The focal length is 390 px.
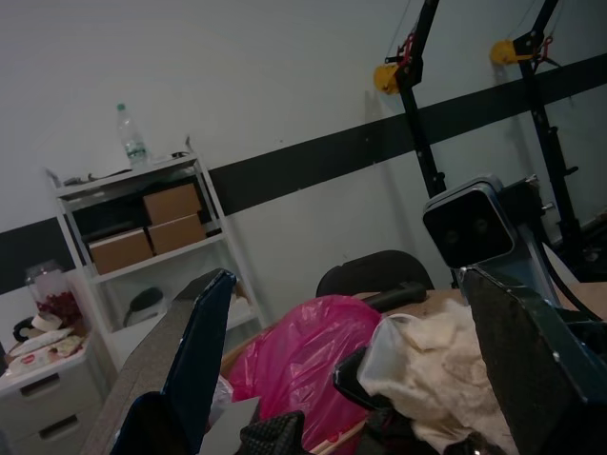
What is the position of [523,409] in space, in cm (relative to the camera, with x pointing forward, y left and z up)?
(8.0, -4.6, -3.8)

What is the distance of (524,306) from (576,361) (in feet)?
0.046

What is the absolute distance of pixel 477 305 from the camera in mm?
102

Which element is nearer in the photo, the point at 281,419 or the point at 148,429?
the point at 148,429

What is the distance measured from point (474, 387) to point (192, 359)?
9.3 centimetres

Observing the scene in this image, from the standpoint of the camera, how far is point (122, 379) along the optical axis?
0.069 m

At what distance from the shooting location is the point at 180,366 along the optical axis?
0.070 meters

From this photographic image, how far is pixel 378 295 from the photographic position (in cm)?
91.8

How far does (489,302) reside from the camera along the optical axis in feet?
0.313

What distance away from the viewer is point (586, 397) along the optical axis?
6.2 cm

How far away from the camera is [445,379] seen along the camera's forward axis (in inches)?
5.06

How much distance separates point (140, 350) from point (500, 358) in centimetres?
7.9

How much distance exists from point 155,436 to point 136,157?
4.671ft

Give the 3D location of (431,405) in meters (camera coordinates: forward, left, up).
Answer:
(0.129, -0.043, -0.059)

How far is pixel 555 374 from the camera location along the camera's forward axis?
0.228 ft

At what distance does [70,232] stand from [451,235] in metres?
1.282

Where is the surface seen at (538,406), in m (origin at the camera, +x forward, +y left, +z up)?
(0.074, -0.046, -0.035)

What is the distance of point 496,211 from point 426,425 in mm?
112

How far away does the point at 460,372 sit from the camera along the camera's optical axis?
5.01 inches

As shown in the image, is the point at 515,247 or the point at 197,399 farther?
the point at 515,247

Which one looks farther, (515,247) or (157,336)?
(515,247)
